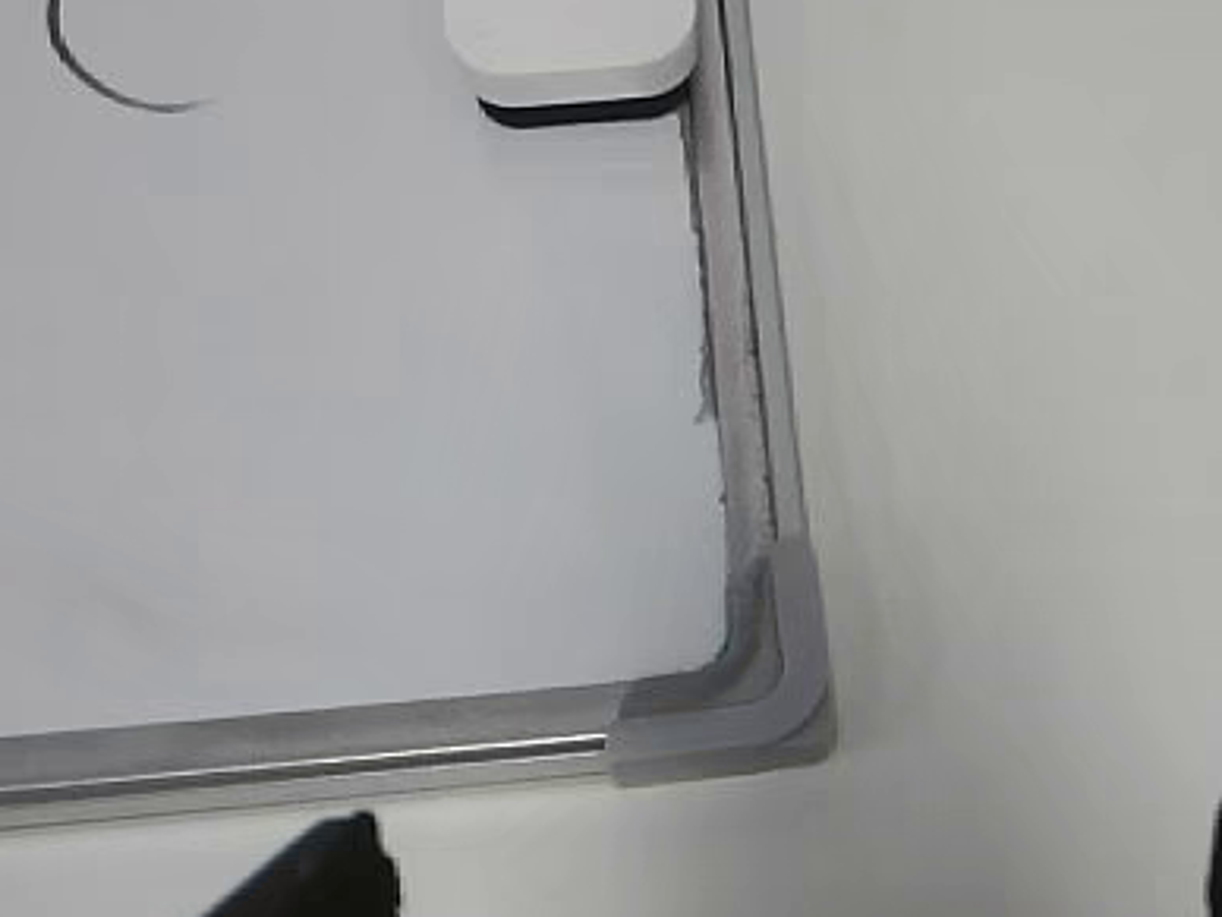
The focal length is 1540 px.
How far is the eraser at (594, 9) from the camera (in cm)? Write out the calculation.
Actual size ≈ 6.0 cm
Edges: (445, 9), (694, 9)
Size in pixels = 694 − 445 = 249 px
Distance = focal length × actual size ÷ size in pixels = 1540 × 6.0 ÷ 249 = 37.1 cm
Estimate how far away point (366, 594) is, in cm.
33.3
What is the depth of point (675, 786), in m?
0.321
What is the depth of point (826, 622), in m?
0.337
